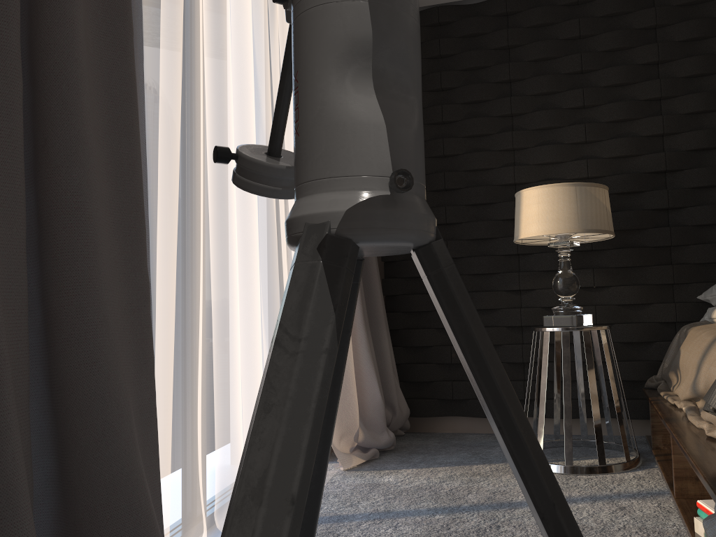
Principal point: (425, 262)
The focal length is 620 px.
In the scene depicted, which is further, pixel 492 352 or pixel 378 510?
pixel 378 510

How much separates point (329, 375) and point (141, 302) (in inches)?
30.7

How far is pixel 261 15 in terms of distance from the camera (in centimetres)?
208

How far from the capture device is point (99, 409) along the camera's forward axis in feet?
2.80

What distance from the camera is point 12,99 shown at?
0.82 metres

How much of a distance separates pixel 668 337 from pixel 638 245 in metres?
0.50

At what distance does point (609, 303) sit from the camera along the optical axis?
3296 millimetres

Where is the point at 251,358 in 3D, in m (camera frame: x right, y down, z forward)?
(-0.52, 0.29, 1.85)

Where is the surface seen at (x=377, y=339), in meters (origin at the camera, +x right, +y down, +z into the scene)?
(-0.26, 0.41, 3.29)

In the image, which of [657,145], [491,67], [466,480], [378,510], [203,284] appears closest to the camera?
[203,284]

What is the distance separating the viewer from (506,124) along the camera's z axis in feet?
11.5

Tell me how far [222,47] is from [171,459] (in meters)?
1.11

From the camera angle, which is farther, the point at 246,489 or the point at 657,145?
the point at 657,145

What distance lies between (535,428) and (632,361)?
0.65m

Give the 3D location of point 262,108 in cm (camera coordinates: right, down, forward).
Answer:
(-55, -52, 206)

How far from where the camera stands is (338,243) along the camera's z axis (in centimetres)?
37

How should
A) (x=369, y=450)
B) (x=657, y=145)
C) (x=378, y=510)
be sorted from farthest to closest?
(x=657, y=145) > (x=369, y=450) > (x=378, y=510)

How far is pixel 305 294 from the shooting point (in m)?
0.35

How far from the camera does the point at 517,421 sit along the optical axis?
40 centimetres

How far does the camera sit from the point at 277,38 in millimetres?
2259

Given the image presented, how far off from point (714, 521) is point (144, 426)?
3.47 feet

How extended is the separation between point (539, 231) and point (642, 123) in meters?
1.08
